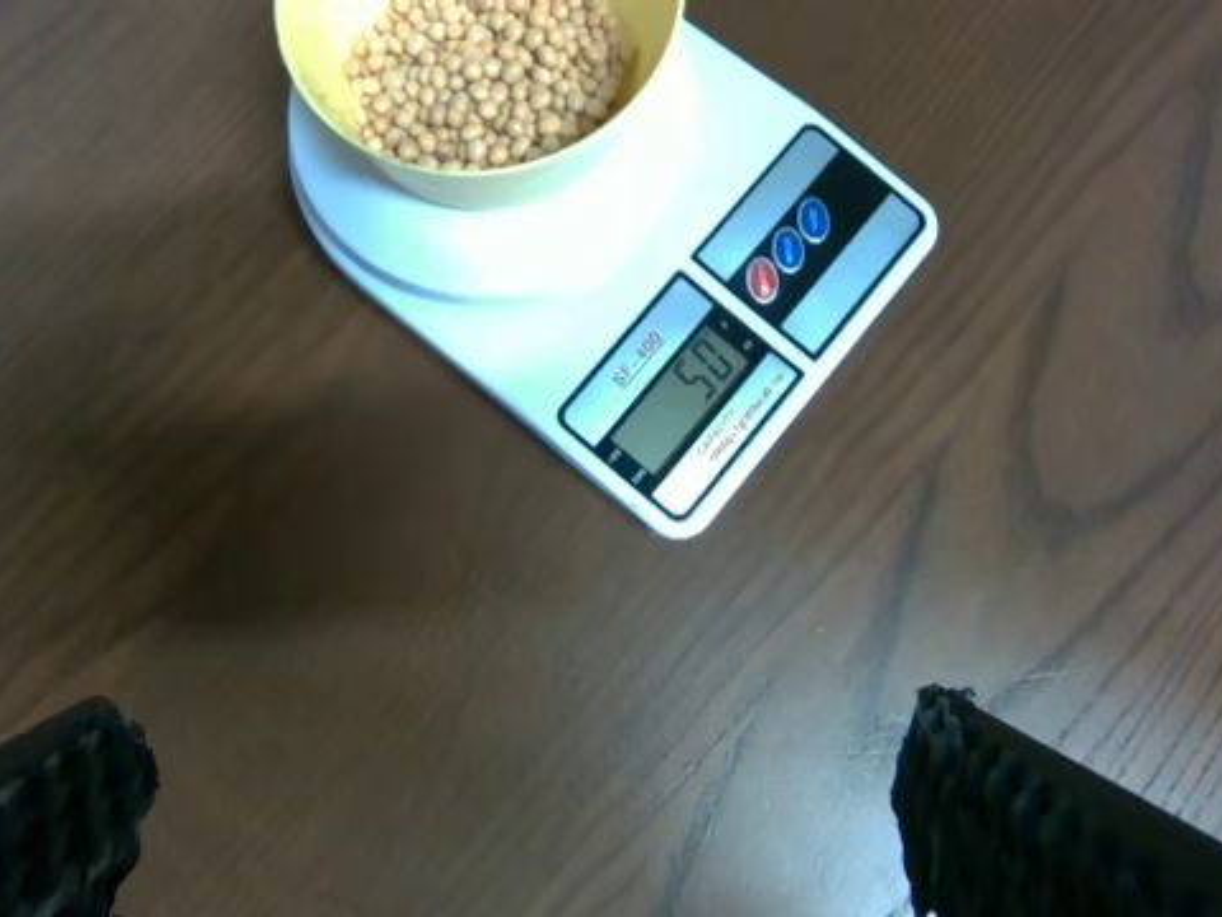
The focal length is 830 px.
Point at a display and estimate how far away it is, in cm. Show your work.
Position in the image: (701, 380)
Edge pixels: (632, 455), (729, 343)
Size in the image = sqrt((729 - 632)^2 + (455 - 343)^2) = 148 px
Physical size: about 5.1 cm
Depth = focal length * physical size / size in the image = 830 * 5.1 / 148 = 28.6 cm
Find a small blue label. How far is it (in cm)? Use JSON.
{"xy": [813, 212], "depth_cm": 28.5}
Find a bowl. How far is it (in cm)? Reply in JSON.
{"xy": [518, 187], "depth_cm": 24.3}
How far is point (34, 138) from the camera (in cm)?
33.1
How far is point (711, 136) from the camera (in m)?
0.289
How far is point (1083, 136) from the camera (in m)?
0.307
